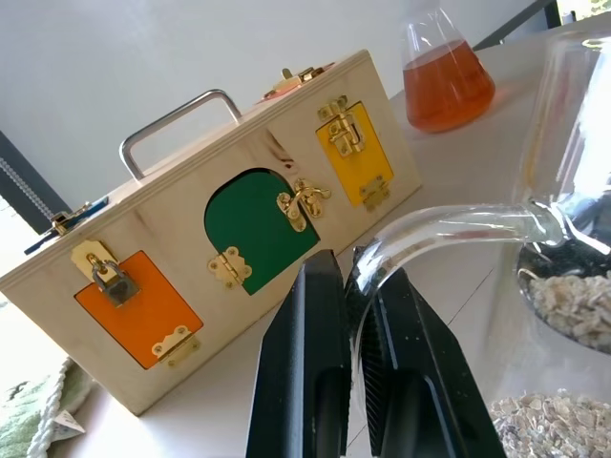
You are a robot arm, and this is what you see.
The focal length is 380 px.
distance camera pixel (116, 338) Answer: About 25.1 cm from the camera.
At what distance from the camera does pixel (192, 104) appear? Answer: Close to 27.4 cm.
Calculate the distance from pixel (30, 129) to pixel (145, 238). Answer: Close to 42.8 cm.
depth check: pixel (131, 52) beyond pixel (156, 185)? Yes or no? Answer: Yes.
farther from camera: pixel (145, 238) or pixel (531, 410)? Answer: Pixel (145, 238) is more distant.
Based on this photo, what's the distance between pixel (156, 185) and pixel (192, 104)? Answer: About 7.3 cm, straight-line.
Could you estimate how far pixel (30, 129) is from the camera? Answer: Somewhere near 52.6 cm.
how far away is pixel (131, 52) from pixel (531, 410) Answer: About 62.4 cm, straight-line.
